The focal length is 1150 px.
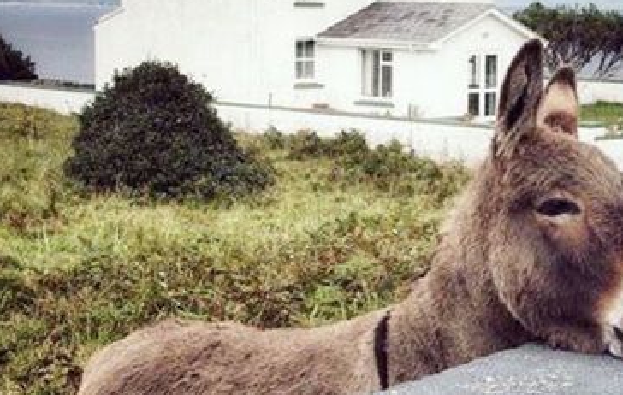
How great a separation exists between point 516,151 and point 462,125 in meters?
21.0

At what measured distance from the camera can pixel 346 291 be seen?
35.5 ft

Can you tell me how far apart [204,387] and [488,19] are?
31295 millimetres

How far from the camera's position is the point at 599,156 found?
3.24 m

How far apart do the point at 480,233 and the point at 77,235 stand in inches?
453

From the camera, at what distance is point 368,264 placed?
1145cm

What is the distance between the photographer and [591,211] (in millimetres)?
3034

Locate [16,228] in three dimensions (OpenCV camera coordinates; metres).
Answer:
(-3.83, 0.39, 15.14)

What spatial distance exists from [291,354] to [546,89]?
3.85 feet

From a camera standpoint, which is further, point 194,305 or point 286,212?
point 286,212

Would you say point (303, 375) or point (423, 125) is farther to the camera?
point (423, 125)

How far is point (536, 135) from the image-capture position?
3285 mm

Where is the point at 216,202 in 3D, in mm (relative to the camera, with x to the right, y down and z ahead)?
(-1507, 78, 18350)

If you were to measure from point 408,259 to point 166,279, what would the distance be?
8.08 feet

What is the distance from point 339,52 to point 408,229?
21838 millimetres

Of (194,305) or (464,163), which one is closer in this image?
(194,305)

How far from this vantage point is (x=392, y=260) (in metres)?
11.8

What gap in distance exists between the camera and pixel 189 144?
1971 centimetres

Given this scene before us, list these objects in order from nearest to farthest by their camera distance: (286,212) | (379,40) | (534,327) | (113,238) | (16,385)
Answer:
1. (534,327)
2. (16,385)
3. (113,238)
4. (286,212)
5. (379,40)

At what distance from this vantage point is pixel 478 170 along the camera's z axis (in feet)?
11.6

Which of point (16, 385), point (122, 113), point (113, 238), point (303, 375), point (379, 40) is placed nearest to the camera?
point (303, 375)

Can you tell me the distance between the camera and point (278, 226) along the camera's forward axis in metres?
15.2

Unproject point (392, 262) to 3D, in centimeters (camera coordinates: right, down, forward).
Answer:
(83, 66, 1172)
